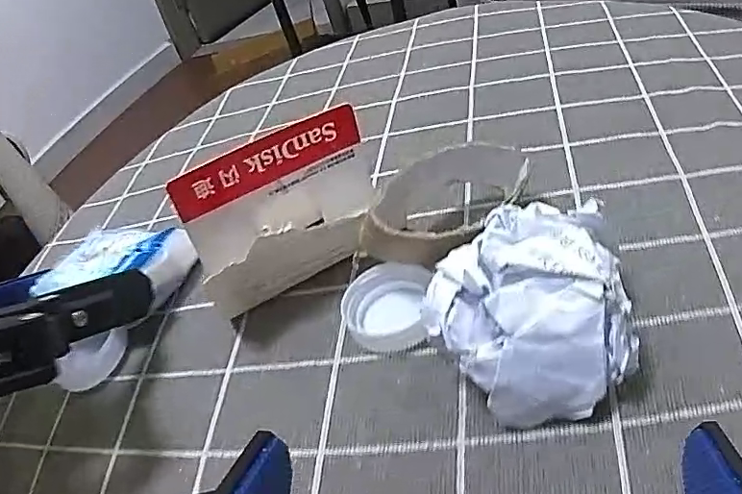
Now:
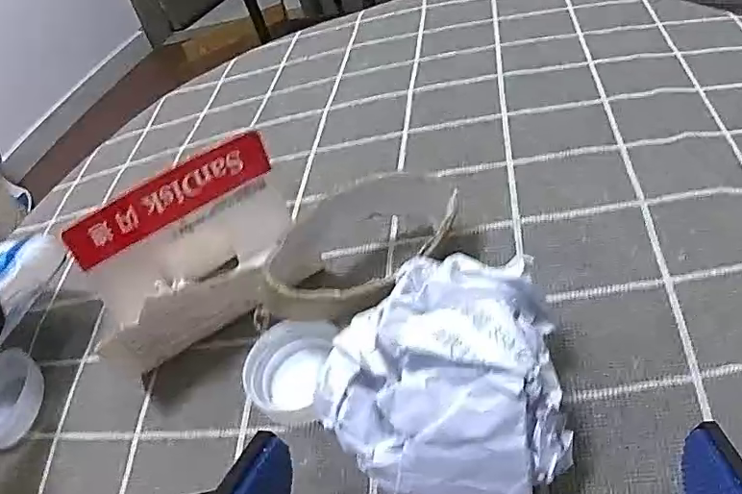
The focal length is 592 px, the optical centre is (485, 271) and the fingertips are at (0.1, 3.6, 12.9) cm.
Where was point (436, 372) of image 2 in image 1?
[531, 282]
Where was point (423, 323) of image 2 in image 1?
[516, 247]
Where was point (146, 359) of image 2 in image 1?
[241, 302]
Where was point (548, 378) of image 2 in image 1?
[620, 291]
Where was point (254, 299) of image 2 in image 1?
[352, 245]
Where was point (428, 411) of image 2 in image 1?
[525, 312]
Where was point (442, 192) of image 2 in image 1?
[515, 161]
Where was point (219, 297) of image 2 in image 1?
[319, 243]
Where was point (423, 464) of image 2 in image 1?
[520, 357]
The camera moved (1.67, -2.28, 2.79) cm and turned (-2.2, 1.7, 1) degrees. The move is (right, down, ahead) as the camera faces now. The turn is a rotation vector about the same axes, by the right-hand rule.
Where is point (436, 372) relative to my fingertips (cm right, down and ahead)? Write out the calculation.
Match in image 1: (531, 282)
Lens distortion: small
With the camera's turn undone = (531, 282) rotated by (2.2, -1.7, -1) degrees = (513, 259)
Shift in y = 259 - 372 = -113 px
Pixels from centre = 259 - 271 = -12 px
Depth = (focal length * move down - pixels from centre * move ahead) / shift = (592 * (-2.28) - (-12) * 2.79) / (-113) = (-1349.76 - (-33.48)) / (-113) = -1316.28 / (-113) = 11.6 cm
Right of the camera = (x - centre x) * depth / focal length = (436 - 485) * 11.6 / 592 = -1.0 cm
Down from the camera = (y - centre y) * depth / focal length = (372 - 271) * 11.6 / 592 = 2.0 cm
Offset = (right, down, depth) - fingertips = (-1.0, 2.0, 11.6) - (0.1, 3.6, 12.9) = (-1.1, -1.6, -1.3) cm
Would closing now pinch that exact spot? no
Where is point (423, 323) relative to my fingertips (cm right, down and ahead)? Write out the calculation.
Match in image 1: (516, 247)
Lens distortion: small
With the camera's turn undone = (516, 247) rotated by (2.2, -1.7, -1) degrees = (498, 224)
Shift in y = 224 - 323 = -99 px
Pixels from centre = 224 - 271 = -47 px
Depth = (focal length * move down - pixels from centre * move ahead) / shift = (592 * (-2.28) - (-47) * 2.79) / (-99) = (-1349.76 - (-131.13)) / (-99) = -1218.63 / (-99) = 12.3 cm
Right of the camera = (x - centre x) * depth / focal length = (423 - 485) * 12.3 / 592 = -1.3 cm
Down from the camera = (y - centre y) * depth / focal length = (323 - 271) * 12.3 / 592 = 1.1 cm
Offset = (right, down, depth) - fingertips = (-1.3, 1.1, 12.3) - (0.1, 3.6, 12.9) = (-1.4, -2.5, -0.6) cm
Would closing now pinch that exact spot? no
